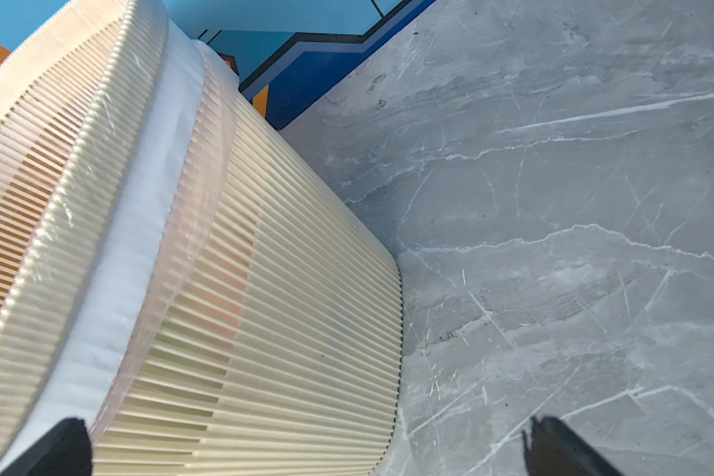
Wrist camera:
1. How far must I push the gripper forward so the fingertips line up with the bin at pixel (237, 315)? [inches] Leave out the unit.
4
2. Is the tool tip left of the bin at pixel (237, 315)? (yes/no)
no
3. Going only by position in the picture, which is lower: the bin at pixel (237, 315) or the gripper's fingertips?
the gripper's fingertips
